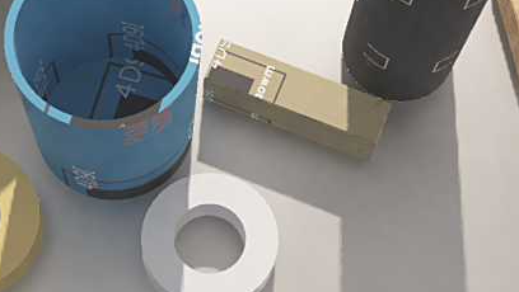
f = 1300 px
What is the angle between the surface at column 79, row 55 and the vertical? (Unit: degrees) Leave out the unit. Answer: 1
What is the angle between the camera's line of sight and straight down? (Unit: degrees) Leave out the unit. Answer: 20
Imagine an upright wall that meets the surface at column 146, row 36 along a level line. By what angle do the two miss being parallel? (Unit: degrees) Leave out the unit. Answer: 1
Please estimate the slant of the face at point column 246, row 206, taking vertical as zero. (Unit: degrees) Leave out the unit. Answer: 90
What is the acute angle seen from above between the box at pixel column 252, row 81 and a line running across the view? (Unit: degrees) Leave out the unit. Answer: 21
